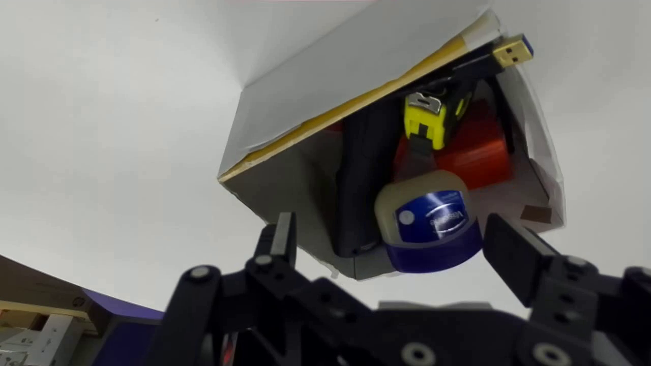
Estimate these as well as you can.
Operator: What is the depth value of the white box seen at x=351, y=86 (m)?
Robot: 0.18
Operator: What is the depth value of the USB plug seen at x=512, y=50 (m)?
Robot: 0.14
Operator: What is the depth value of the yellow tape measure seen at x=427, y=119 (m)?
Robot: 0.21
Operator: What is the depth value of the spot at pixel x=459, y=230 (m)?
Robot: 0.24
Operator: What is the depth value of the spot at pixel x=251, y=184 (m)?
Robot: 0.25
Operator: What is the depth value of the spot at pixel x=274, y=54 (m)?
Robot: 0.26
